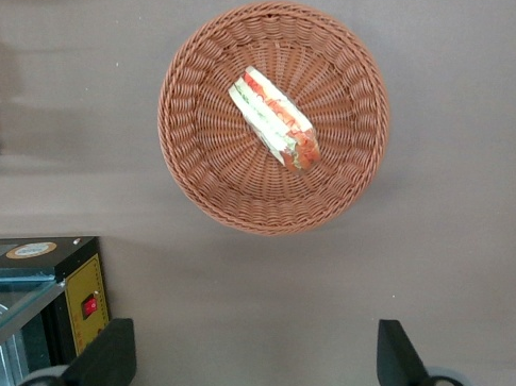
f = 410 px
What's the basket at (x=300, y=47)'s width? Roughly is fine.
288 millimetres.
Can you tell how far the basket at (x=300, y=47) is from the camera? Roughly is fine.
541 millimetres.
